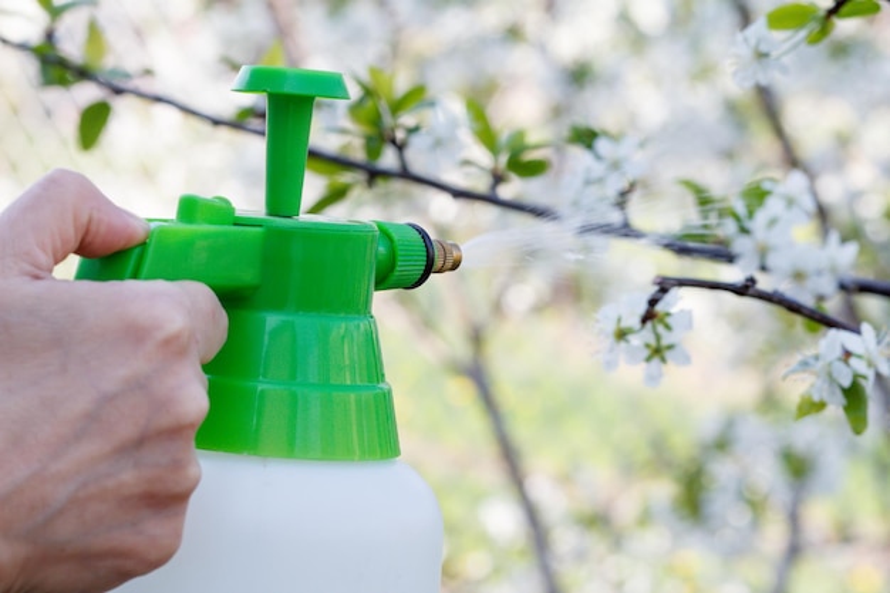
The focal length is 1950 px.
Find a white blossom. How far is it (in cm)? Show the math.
Position in the image: (644, 336)
Endpoints: (597, 327), (687, 351)
Apparent size = sqrt((687 - 597)**2 + (351 - 327)**2) = 93 px
Actual size ~ 3.3 cm
Depth = focal length * actual size / apparent size = 1950 * 3.3 / 93 = 69.2 cm
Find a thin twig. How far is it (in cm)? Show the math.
Position in the image: (748, 293)
Endpoints: (656, 279), (858, 329)
Apparent size = sqrt((858 - 656)**2 + (329 - 279)**2) = 208 px
Actual size ~ 7.5 cm
Depth = focal length * actual size / apparent size = 1950 * 7.5 / 208 = 70.3 cm
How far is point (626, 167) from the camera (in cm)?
87.8
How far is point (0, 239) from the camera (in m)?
0.52
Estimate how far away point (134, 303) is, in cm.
50.5
